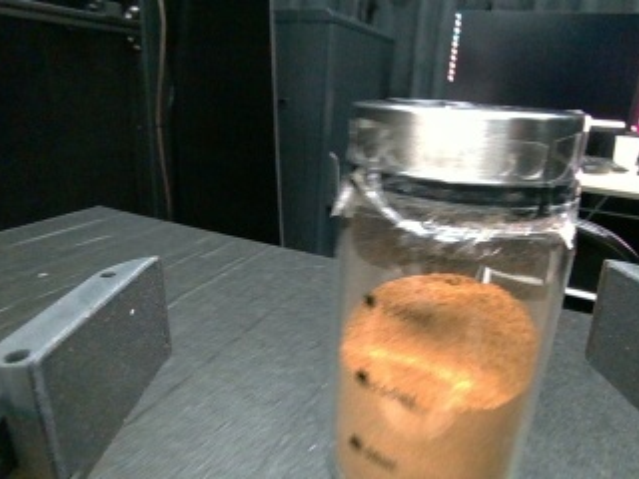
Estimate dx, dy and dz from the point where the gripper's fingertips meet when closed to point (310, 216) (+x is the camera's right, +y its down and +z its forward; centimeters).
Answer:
(-4.2, -8.5, 136.9)

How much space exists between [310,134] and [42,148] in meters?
0.740

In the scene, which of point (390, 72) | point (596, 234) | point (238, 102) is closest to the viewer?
point (596, 234)

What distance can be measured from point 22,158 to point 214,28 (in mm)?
589

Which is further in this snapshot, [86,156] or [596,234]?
[86,156]

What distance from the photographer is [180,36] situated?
1232 mm

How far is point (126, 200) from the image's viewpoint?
53.73 inches

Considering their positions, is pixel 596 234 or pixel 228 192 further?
pixel 228 192

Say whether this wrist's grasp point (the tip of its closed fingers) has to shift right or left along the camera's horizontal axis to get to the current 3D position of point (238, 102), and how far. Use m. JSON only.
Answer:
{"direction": "left", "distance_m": 0.235}

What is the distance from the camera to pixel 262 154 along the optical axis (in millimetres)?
1216

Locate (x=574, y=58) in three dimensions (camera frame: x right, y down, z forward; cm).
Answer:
(82.8, -58.8, 136.8)

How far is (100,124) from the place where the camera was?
4.092ft

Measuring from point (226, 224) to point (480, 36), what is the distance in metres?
1.099

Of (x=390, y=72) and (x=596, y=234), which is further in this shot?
(x=390, y=72)

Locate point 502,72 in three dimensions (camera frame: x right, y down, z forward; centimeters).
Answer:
(64.4, -58.8, 149.6)

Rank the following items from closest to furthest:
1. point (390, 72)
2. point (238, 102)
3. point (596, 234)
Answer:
point (596, 234), point (238, 102), point (390, 72)

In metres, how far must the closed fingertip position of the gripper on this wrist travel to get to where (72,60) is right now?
1.307

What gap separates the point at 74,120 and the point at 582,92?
5.038 feet

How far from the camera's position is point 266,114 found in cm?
117.8

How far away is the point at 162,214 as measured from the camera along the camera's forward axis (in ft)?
4.565

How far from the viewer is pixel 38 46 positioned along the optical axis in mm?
1075

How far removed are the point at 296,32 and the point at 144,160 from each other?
610mm

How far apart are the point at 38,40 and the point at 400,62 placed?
126.0 cm

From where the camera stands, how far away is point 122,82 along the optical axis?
127.0cm

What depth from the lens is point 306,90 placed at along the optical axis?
4.504 ft

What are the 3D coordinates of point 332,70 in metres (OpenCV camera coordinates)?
(0.042, -0.522, 1.338)
